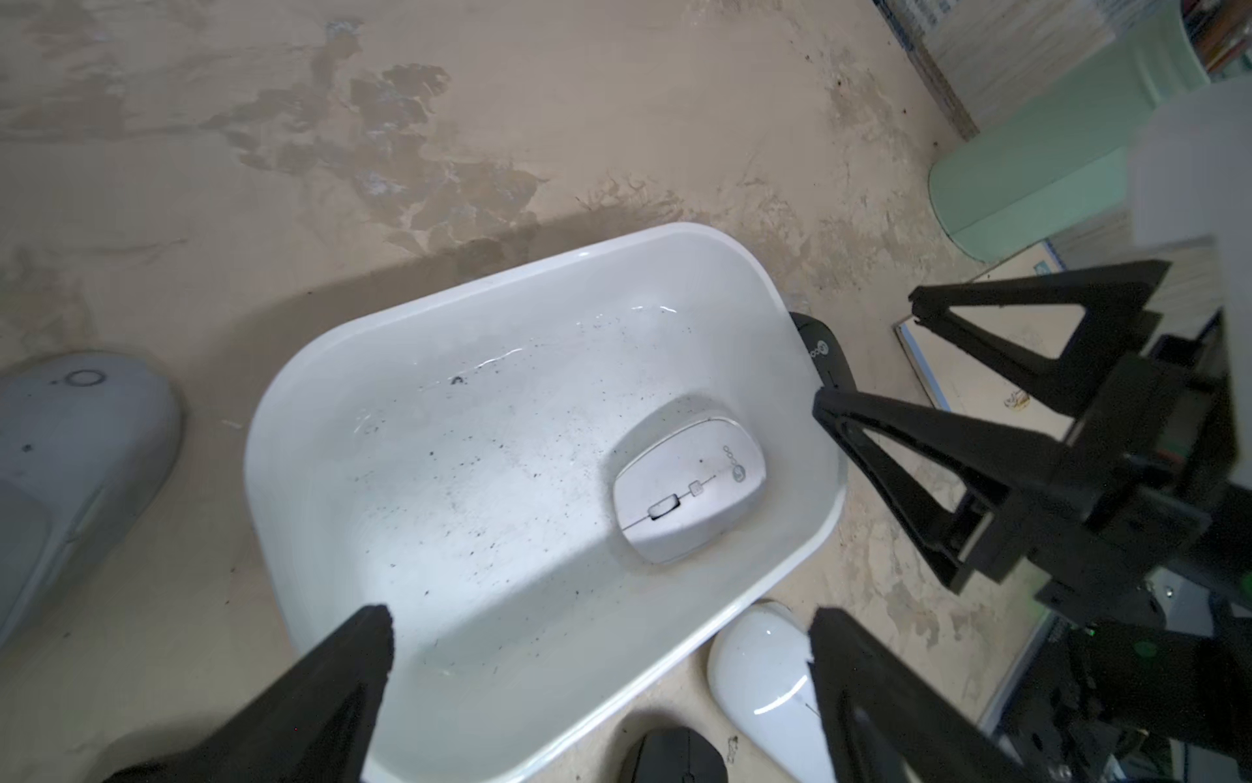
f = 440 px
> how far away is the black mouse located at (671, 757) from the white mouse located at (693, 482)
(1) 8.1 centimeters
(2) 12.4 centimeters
(2)
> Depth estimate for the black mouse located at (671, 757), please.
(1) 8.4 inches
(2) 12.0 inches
(1)
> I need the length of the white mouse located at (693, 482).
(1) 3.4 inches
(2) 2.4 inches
(1)
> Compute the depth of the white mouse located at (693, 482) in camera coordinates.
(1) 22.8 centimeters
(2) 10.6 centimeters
(1)
